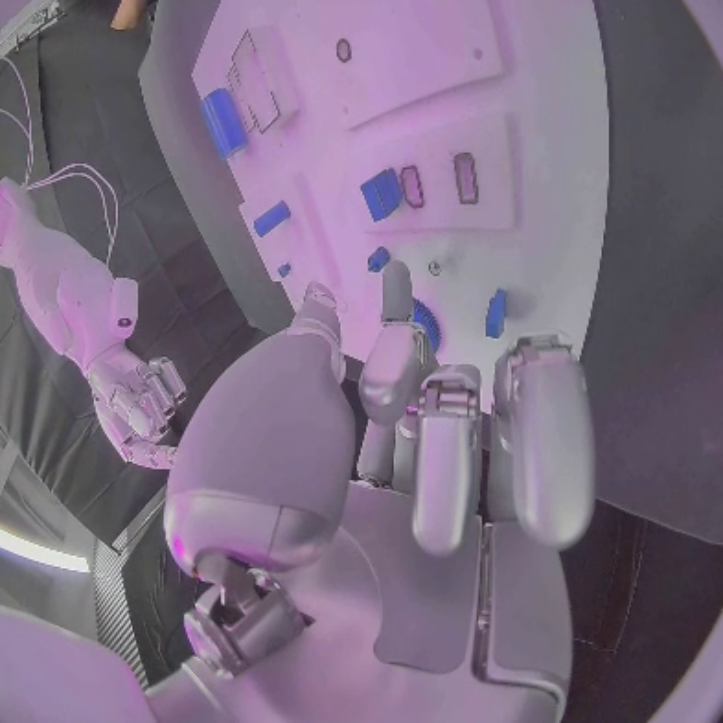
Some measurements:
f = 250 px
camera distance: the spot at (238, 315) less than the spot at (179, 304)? No
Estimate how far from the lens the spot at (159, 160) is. 646 millimetres
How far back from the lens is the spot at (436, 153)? 119 millimetres
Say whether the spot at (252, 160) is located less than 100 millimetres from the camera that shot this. No
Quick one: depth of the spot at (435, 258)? 175 millimetres
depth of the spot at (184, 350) 965 millimetres
